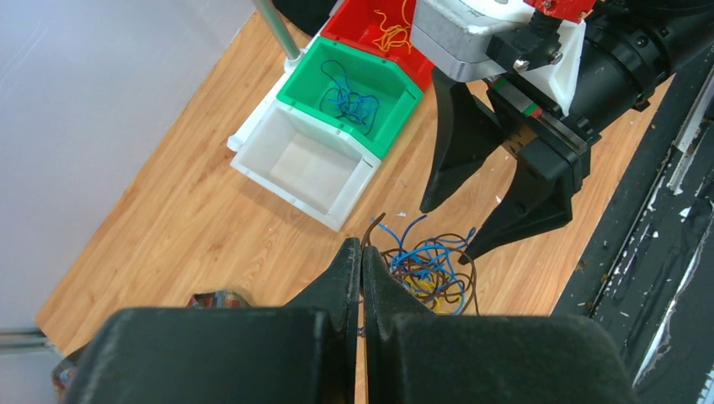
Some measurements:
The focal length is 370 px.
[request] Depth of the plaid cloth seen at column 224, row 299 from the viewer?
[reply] 52.1cm
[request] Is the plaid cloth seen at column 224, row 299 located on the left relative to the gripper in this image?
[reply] Yes
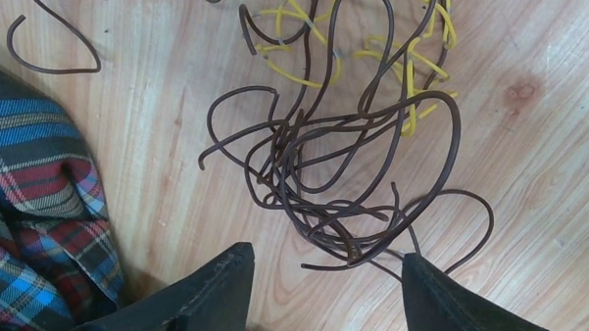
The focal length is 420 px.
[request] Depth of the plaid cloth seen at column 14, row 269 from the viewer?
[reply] 21.0cm
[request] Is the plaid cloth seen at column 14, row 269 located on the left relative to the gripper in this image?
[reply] Yes
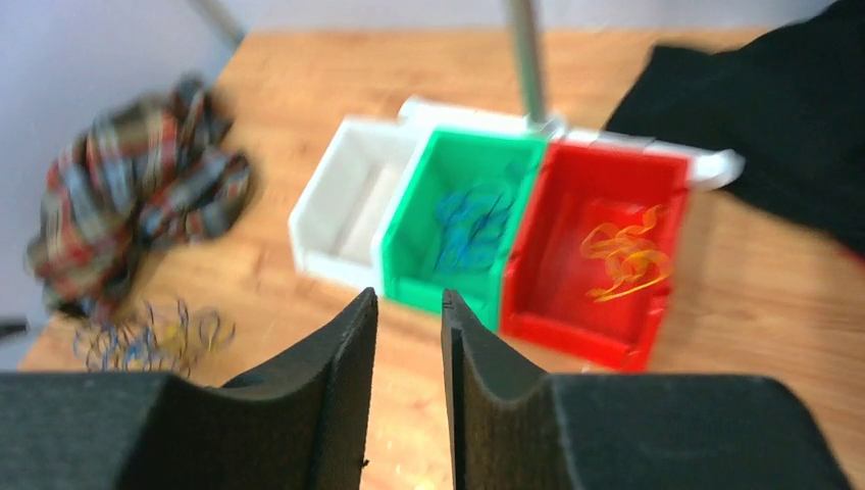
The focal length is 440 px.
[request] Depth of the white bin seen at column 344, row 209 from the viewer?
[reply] 53.2cm
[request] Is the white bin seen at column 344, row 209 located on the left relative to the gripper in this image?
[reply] Yes
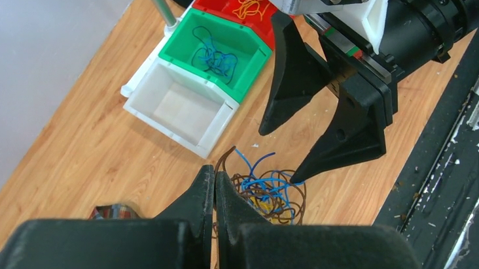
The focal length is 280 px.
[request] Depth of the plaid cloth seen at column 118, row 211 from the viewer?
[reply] 52.9cm
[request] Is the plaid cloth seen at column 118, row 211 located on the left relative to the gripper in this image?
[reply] Yes
